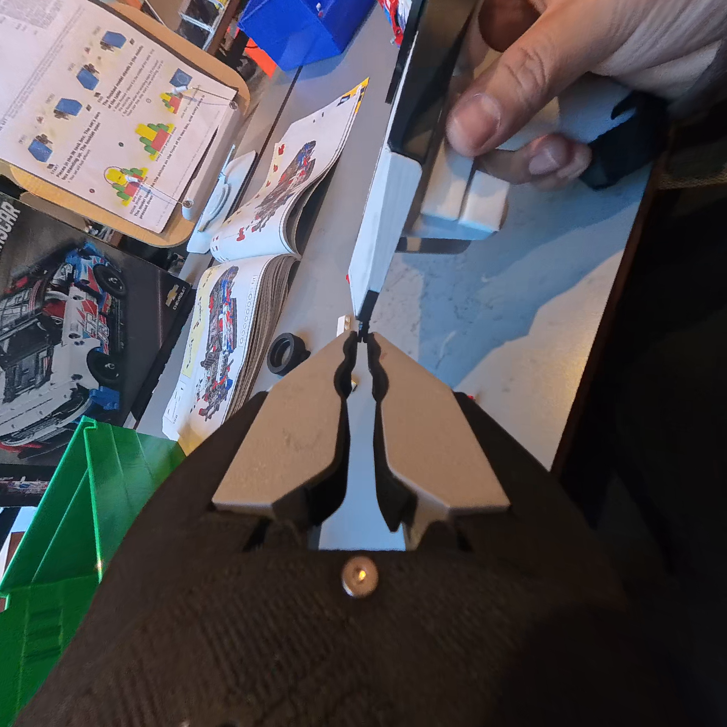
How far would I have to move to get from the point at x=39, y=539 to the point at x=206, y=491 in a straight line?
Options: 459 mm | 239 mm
459 mm

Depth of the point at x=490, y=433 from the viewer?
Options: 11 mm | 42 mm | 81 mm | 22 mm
81 mm

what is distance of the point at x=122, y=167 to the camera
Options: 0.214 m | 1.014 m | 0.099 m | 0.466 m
0.466 m

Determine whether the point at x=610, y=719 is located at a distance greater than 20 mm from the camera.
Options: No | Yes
Yes

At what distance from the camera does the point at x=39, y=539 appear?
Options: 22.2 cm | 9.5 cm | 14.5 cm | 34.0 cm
34.0 cm

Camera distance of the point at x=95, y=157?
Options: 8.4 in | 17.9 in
17.9 in

